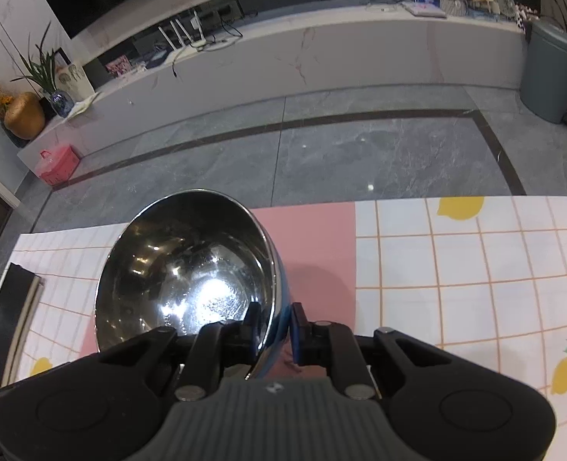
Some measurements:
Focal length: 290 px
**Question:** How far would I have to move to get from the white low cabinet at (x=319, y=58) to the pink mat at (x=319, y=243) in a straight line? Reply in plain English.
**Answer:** I get 101.6 cm.

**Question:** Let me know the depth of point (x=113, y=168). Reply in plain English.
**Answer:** Close to 128.2 cm.

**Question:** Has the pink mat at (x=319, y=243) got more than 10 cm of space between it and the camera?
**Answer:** Yes.

